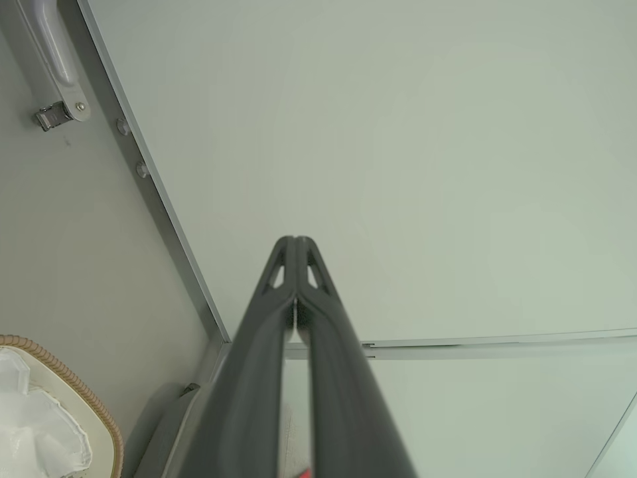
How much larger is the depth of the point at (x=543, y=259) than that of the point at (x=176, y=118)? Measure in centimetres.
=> Roughly 12.3 cm
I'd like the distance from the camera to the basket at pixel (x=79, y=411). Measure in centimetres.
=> Roughly 37.3 cm
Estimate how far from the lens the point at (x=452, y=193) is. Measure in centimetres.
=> Roughly 61.8 cm
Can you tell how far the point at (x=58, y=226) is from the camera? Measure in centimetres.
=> Roughly 47.1 cm
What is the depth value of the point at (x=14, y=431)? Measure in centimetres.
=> Roughly 34.9 cm
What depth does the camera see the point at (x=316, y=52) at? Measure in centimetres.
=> Roughly 49.6 cm
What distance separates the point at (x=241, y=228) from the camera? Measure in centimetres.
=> Roughly 69.7 cm
